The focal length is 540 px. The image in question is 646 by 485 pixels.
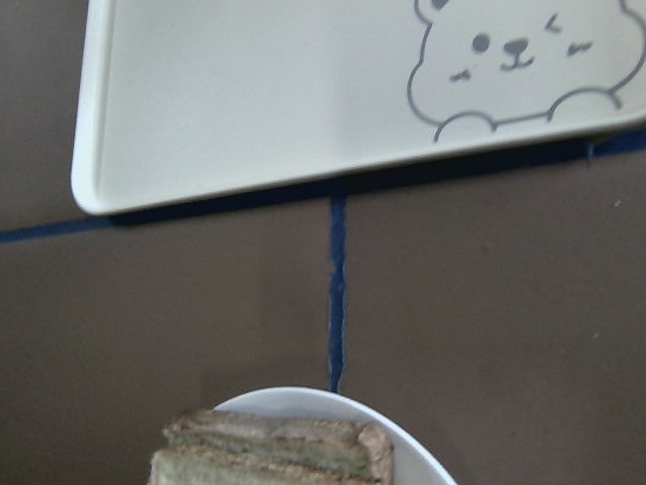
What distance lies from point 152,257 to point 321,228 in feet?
0.392

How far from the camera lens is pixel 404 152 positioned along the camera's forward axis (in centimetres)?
26.5

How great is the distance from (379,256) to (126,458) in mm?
193

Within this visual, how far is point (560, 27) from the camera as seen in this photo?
0.786 feet

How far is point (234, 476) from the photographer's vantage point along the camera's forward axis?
224 mm

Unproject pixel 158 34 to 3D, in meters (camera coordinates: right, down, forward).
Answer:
(-0.113, -0.143, 0.376)

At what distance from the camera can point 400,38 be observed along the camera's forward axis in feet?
0.918

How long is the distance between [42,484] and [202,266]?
7.13 inches

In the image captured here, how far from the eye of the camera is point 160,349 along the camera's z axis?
323mm

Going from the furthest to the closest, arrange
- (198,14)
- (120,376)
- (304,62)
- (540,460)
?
1. (198,14)
2. (120,376)
3. (304,62)
4. (540,460)

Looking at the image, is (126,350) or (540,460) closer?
(540,460)

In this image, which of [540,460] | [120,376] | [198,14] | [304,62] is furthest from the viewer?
[198,14]

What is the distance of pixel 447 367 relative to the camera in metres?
0.240

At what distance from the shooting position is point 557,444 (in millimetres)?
213

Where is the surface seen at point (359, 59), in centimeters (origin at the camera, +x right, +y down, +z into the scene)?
(2.0, -9.8, 29.0)

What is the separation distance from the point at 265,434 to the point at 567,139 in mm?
180

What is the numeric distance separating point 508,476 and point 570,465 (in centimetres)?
2.4

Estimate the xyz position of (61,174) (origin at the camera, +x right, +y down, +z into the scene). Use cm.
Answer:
(-18.9, -4.9, 39.9)

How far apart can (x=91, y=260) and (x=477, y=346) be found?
0.851 feet

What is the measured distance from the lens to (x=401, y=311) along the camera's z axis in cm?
25.4

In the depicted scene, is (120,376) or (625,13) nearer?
(625,13)

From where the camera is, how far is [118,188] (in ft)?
1.207
